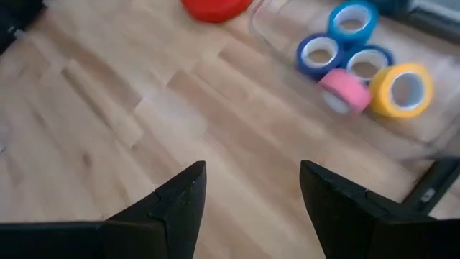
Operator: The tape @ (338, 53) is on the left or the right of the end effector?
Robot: For the tape @ (338, 53), it's right.
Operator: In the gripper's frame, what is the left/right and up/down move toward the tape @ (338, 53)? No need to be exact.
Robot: The gripper should go 13 cm to the right and 4 cm up.
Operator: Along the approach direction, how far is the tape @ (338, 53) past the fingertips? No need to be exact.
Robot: Approximately 22 cm.
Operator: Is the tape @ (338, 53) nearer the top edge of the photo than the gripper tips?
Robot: Yes.
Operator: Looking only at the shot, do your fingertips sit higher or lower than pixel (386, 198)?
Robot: The fingertips are higher in the shot.
